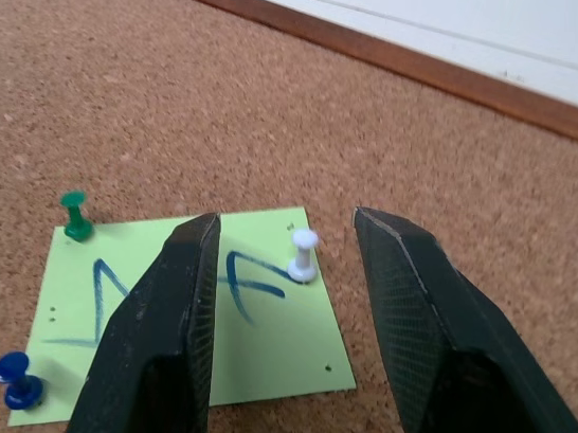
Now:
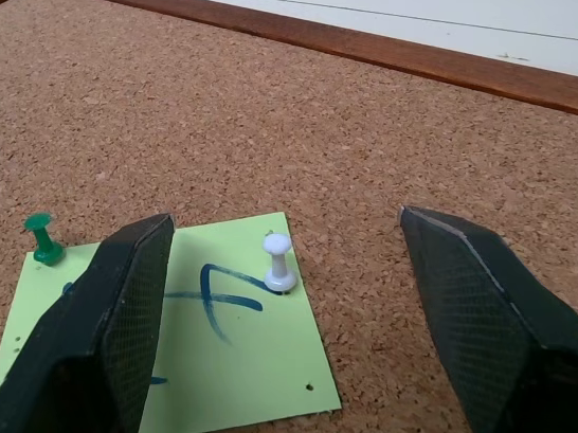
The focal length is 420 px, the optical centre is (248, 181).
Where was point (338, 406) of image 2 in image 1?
[353, 385]
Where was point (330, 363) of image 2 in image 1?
[346, 348]
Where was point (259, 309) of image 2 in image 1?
[282, 296]
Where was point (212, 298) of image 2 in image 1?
[238, 283]
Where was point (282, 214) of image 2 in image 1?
[302, 209]
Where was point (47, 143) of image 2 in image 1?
[68, 118]
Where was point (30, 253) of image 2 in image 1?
[59, 228]
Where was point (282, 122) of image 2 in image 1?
[300, 120]
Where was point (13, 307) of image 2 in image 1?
[45, 279]
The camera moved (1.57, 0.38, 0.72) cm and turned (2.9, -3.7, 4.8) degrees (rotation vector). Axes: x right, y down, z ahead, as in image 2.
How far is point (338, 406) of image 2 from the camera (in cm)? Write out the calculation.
Same point in image 1: (353, 385)
Lens distortion: small
Corrected for the turn = (353, 385) rotated by (-2.9, 3.7, -4.8) degrees = (404, 405)
Parallax in x = 404 − 338 = 66 px
Pixels from centre = 404 − 248 = 156 px
Depth = (focal length × move right − pixels from centre × move ahead) ÷ parallax = (420 × 1.57 − 156 × 0.72) ÷ 66 = (659.4 − 112.32) ÷ 66 = 547.08 ÷ 66 = 8.3 cm
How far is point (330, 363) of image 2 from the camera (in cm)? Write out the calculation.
Same point in image 1: (346, 348)
Lens distortion: small
Corrected for the turn = (346, 348) rotated by (-2.9, 3.7, -4.8) degrees = (393, 366)
Parallax in x = 393 − 330 = 63 px
Pixels from centre = 393 − 248 = 145 px
Depth = (focal length × move right − pixels from centre × move ahead) ÷ parallax = (420 × 1.57 − 145 × 0.72) ÷ 63 = (659.4 − 104.4) ÷ 63 = 555 ÷ 63 = 8.8 cm
